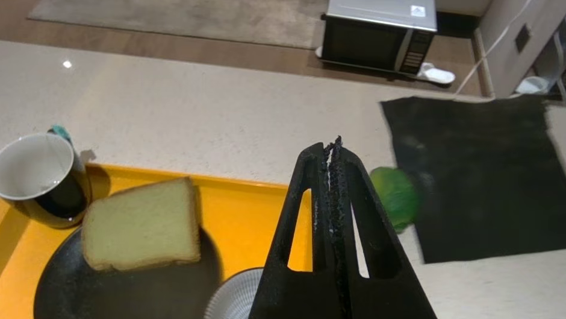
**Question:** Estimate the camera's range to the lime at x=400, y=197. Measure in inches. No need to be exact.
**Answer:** About 19 in.

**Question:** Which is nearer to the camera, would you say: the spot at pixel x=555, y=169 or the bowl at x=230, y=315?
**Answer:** That would be the bowl at x=230, y=315.

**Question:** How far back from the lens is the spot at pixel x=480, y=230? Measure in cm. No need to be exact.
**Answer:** 51 cm, roughly.

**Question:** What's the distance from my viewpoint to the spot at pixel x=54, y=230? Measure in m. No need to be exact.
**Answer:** 0.49 m or so.

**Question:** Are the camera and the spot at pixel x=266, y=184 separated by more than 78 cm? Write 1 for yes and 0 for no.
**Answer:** 0

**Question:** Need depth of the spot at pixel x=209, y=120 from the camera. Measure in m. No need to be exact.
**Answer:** The depth is 0.61 m.

